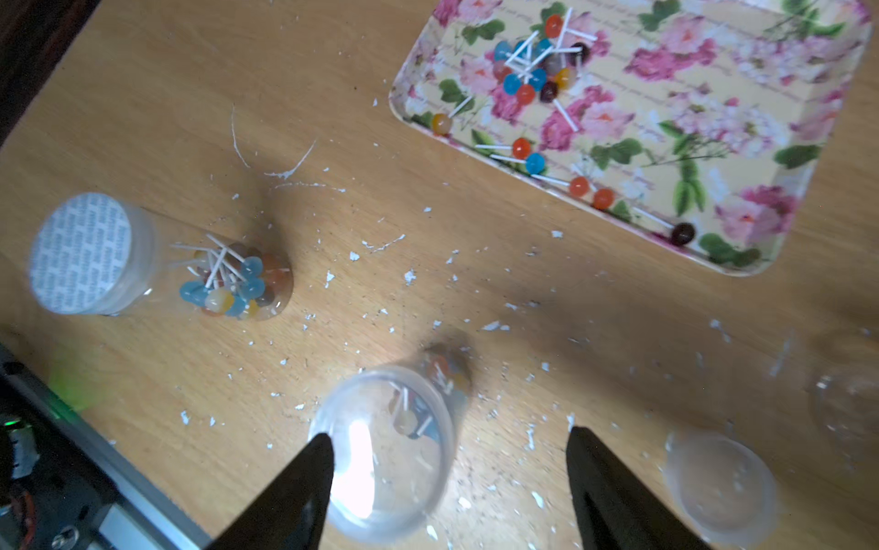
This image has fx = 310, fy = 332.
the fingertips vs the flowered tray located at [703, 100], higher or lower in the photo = lower
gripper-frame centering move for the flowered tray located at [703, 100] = right 7.5 inches / up 3.7 inches
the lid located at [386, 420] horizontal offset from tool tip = left 0.9 inches
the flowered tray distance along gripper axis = 7.8 inches
